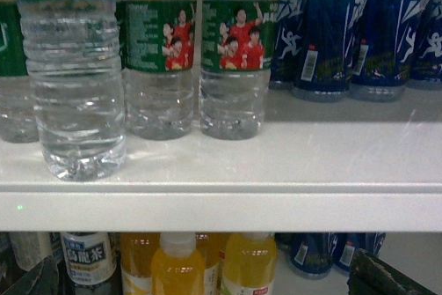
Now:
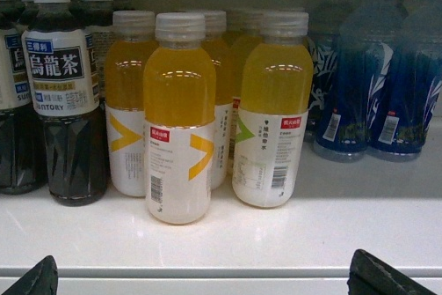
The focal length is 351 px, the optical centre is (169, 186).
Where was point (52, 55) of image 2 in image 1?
[83, 251]
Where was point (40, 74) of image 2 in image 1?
[75, 260]
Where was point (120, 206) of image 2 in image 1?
out of view
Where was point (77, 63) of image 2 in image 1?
[102, 252]
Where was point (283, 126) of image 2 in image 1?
[254, 294]
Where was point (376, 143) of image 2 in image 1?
[340, 262]
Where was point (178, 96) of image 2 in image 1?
[176, 287]
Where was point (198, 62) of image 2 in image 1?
[190, 265]
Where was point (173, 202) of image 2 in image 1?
out of view
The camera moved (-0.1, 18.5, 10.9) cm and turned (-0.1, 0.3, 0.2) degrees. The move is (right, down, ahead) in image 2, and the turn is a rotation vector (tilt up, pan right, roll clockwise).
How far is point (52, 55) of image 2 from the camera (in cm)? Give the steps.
In image 1: (83, 251)
Lens distortion: small
Without the rotation = (83, 251) rotated by (0.1, -0.3, -0.2) degrees = (81, 251)
Parallax in y = 251 - 55 = 196 px
Pixels from centre = 251 - 186 = 65 px
Depth = (focal length · move down - pixels from centre · move ahead) / parallax = (351 · 18.5 - 65 · 10.9) / 196 = (6493.5 - 708.5) / 196 = 5785 / 196 = 29.5 cm
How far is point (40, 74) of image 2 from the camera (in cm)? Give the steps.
In image 1: (75, 260)
Lens distortion: small
Without the rotation = (75, 260) rotated by (0.1, -0.3, -0.2) degrees = (73, 260)
Parallax in y = 260 - 74 = 186 px
Pixels from centre = 260 - 186 = 74 px
Depth = (focal length · move down - pixels from centre · move ahead) / parallax = (351 · 18.5 - 74 · 10.9) / 186 = (6493.5 - 806.6) / 186 = 5686.9 / 186 = 30.6 cm
